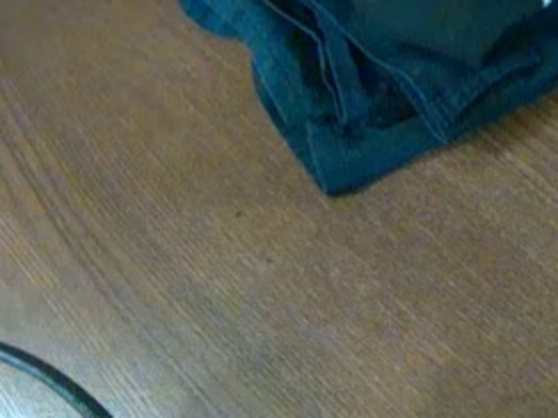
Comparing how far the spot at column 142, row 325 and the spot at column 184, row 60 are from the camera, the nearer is the spot at column 142, row 325.
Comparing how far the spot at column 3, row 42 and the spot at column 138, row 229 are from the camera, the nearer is the spot at column 138, row 229.
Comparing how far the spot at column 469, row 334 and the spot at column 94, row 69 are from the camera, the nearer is the spot at column 469, row 334.
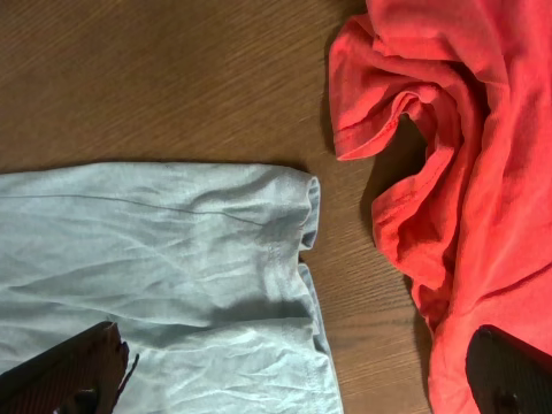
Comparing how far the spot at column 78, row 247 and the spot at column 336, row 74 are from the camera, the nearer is the spot at column 336, row 74.
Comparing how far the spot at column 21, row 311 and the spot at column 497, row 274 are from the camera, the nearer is the spot at column 497, row 274.
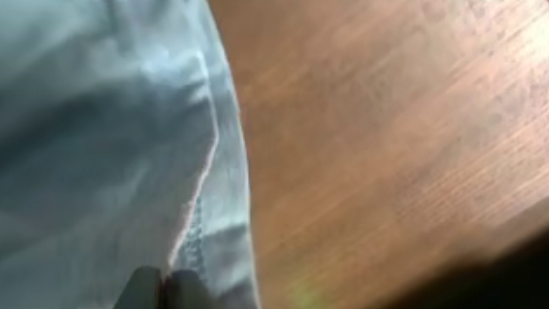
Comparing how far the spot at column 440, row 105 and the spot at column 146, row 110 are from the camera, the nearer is the spot at column 146, row 110.
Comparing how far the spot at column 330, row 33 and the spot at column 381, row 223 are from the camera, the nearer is the spot at column 330, row 33.
